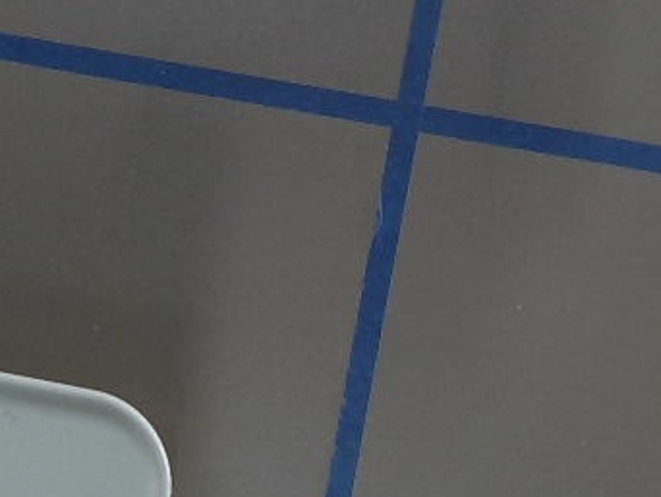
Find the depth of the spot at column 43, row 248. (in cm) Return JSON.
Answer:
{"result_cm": 33.4}
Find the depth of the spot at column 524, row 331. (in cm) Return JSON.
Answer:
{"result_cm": 34.5}
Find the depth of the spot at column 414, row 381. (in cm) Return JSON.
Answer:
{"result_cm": 34.2}
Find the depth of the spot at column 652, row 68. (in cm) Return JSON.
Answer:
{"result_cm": 34.8}
